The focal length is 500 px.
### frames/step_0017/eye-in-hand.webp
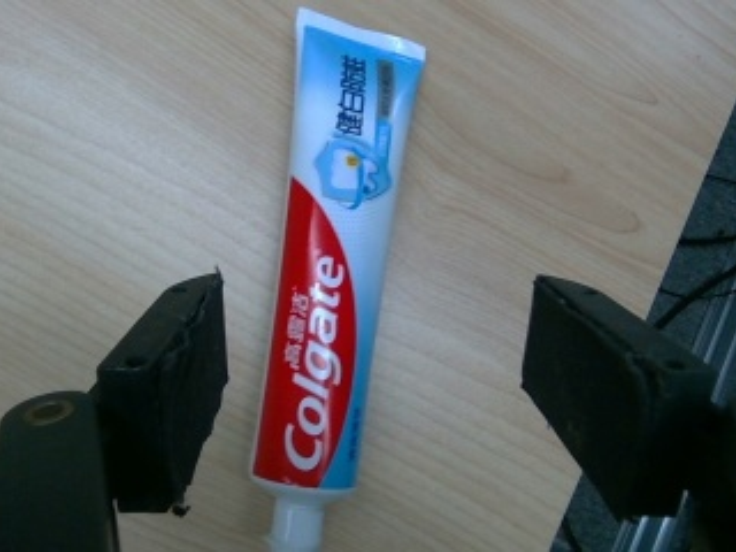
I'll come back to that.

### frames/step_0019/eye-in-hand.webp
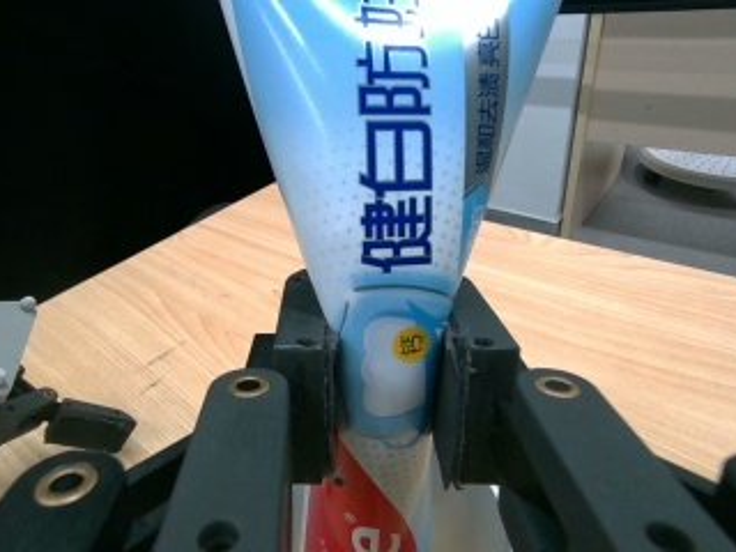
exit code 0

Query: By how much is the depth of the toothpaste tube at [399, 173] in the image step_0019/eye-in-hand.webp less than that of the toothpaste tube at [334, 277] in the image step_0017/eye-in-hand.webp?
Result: 10.0 centimeters
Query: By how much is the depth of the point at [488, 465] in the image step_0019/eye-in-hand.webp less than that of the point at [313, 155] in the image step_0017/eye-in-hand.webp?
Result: 10.6 centimeters
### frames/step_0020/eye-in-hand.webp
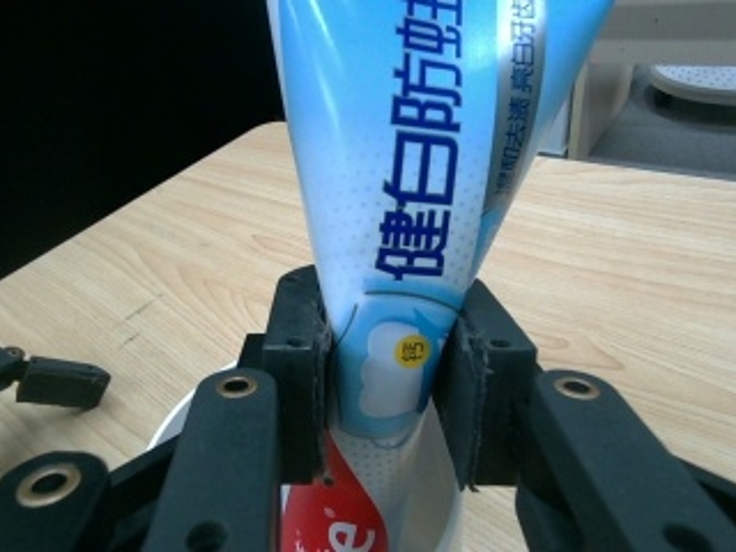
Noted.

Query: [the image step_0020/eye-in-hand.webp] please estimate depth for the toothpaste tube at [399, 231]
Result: roughly 7.5 centimeters
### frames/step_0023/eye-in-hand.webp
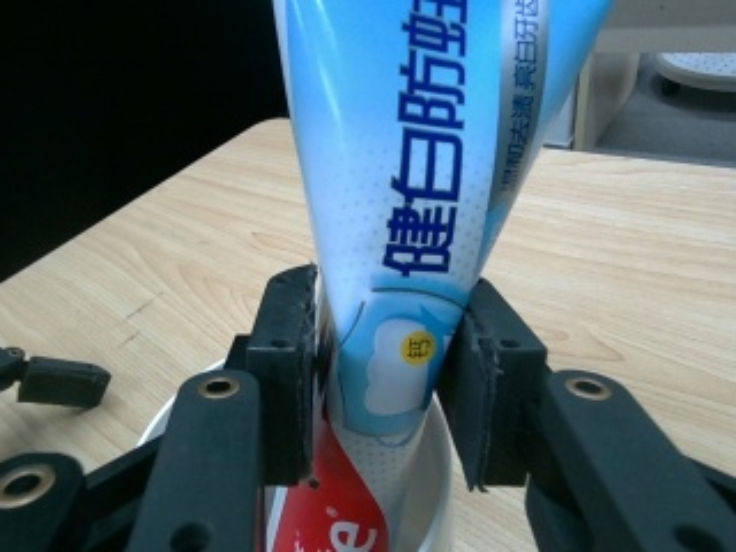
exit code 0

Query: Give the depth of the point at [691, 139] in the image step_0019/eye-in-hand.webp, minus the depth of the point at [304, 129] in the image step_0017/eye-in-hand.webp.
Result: 104.0 centimeters
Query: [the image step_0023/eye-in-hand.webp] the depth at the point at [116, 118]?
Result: roughly 122.8 centimeters
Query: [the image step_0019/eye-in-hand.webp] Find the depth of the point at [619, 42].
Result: roughly 121.8 centimeters
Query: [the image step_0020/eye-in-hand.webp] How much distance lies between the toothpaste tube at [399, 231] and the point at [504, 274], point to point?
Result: roughly 23.9 centimeters
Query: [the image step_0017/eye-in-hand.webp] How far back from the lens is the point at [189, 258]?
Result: roughly 19.3 centimeters
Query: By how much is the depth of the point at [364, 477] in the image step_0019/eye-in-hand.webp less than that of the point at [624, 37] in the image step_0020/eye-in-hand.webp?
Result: 113.1 centimeters
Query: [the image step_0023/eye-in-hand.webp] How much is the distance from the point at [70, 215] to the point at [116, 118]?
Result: roughly 27.2 centimeters
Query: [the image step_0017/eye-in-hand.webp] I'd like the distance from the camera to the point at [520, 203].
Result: roughly 23.1 centimeters
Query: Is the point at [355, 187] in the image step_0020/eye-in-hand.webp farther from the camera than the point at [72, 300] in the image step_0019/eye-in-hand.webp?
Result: no
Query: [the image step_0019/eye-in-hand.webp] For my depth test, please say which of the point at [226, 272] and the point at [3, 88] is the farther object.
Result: the point at [3, 88]
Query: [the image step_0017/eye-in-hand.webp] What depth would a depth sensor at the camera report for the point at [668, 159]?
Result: roughly 25.4 centimeters
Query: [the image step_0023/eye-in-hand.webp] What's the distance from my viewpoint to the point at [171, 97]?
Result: roughly 134.2 centimeters
